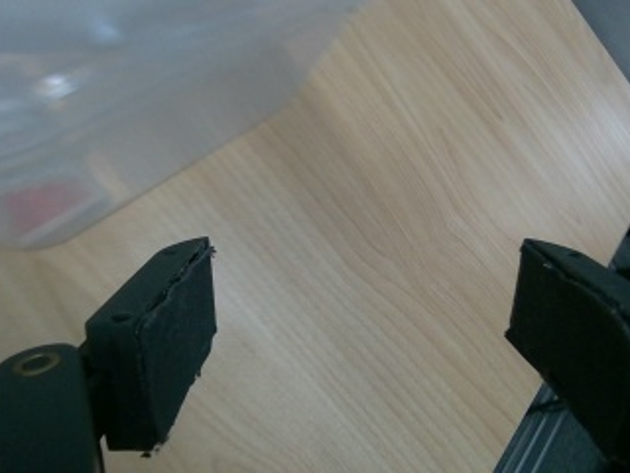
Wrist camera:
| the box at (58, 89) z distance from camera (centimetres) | 19.3 |
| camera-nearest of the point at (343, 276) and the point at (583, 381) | point at (583, 381) |
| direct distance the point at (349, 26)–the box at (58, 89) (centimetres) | 17.4 |
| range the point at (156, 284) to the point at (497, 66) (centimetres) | 33.4 |
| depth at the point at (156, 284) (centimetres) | 8.0 |
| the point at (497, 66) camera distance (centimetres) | 32.9 |
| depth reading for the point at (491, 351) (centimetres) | 25.5 |
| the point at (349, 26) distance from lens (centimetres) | 27.5 |
